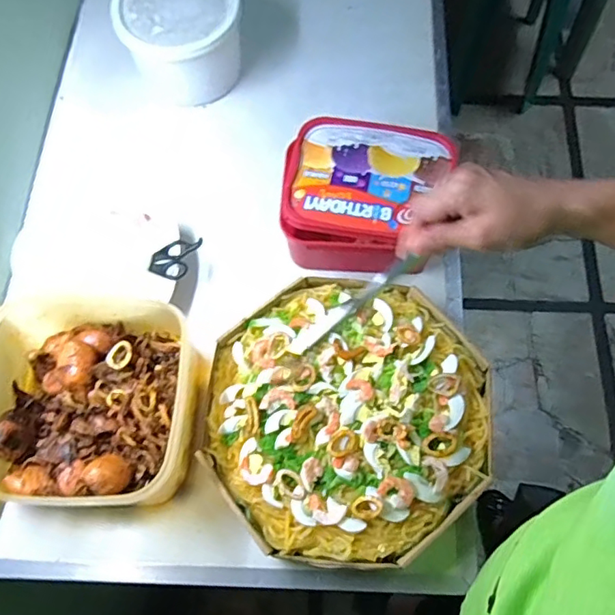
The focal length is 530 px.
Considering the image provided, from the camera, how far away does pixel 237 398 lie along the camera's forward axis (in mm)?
569

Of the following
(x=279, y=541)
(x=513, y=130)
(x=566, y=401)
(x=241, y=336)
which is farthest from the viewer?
(x=513, y=130)

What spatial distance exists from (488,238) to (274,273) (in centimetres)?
53.3

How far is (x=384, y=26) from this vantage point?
0.895 meters

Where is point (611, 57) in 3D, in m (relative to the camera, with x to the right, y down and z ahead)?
(0.971, -0.780, 1.805)

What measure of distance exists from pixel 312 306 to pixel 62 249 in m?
0.424

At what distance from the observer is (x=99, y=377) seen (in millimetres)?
576

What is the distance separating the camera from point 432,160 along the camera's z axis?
672mm

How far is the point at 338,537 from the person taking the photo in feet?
1.669

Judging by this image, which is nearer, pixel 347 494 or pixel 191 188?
pixel 347 494

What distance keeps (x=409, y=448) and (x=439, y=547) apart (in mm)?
113

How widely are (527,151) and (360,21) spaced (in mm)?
919

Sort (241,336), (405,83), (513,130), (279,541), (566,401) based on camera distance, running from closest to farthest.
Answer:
(279,541) < (241,336) < (405,83) < (566,401) < (513,130)

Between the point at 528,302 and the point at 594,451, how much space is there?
0.419m

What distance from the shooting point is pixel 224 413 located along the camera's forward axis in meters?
0.559

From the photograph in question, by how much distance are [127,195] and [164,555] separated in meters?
0.541

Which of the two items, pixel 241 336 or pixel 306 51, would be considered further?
pixel 306 51

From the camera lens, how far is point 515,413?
1306mm

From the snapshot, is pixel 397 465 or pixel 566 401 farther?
pixel 566 401

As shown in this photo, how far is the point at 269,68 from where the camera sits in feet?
2.737

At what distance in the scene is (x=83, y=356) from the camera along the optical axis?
0.577 meters

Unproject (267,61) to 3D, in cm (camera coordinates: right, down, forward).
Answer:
(-5.8, -35.3, 84.0)

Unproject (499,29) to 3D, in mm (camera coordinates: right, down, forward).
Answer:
(604, -854, 1787)
